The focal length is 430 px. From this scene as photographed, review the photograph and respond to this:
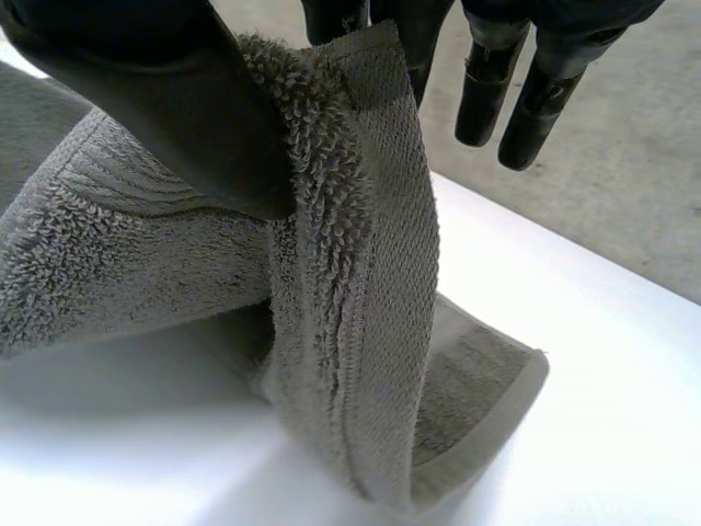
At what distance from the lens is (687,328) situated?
0.514 meters

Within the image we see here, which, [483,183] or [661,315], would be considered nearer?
[661,315]

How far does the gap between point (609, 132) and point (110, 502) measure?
656mm

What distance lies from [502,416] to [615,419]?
182 mm

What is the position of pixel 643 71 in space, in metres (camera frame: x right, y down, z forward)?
(0.367, -0.232, 0.528)

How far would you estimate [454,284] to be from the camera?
1.614 feet

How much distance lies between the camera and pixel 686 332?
50.7cm

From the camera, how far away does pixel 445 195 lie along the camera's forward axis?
660 mm

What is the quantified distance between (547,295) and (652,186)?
21.5cm

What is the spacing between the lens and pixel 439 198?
0.650m

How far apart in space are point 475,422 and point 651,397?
25.8cm

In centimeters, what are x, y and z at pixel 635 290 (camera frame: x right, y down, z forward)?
(37.7, 4.1, 55.7)

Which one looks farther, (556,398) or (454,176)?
(454,176)

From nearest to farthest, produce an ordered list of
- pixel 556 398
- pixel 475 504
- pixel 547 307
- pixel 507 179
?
pixel 475 504 < pixel 556 398 < pixel 547 307 < pixel 507 179

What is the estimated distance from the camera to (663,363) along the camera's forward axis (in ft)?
1.494

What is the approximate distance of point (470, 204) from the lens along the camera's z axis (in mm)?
654

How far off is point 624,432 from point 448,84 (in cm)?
52.6

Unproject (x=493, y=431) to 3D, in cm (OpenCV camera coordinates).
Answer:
(9.1, 10.7, 26.8)

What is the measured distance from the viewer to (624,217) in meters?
0.583

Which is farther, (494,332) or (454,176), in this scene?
(454,176)

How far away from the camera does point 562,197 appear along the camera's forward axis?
62.3cm

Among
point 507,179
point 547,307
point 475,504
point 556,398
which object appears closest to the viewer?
point 475,504

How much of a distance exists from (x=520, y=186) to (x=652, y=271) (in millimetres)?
210
